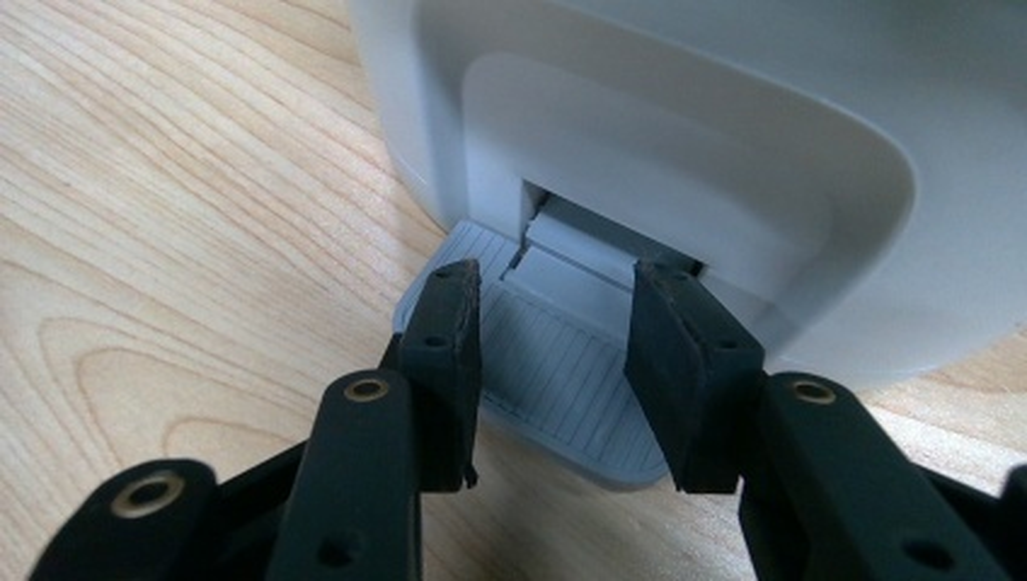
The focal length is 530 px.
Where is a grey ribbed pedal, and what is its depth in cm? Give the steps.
Pixel: (558, 393)
Endpoints: (500, 418), (585, 322)
Span in the image = √((585 - 500)² + (418 - 322)²) = 128 px
Real span ≈ 2.7 cm
Distance from the camera = focal length · real span / span in the image = 530 · 2.7 / 128 = 11.2 cm
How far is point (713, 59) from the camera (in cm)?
6.1
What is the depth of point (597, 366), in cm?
10.3
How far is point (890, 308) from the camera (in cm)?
8.0
